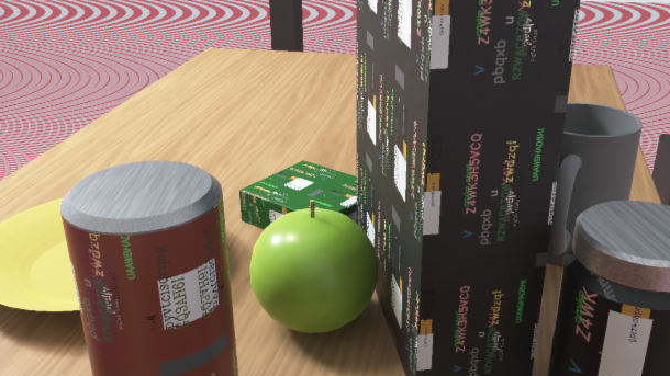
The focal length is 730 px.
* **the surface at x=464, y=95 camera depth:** 29.5 cm
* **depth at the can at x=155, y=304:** 29.0 cm
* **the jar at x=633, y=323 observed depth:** 29.5 cm
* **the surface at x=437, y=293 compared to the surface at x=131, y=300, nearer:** the surface at x=131, y=300
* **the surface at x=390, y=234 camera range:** 39.1 cm
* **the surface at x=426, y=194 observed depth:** 31.2 cm
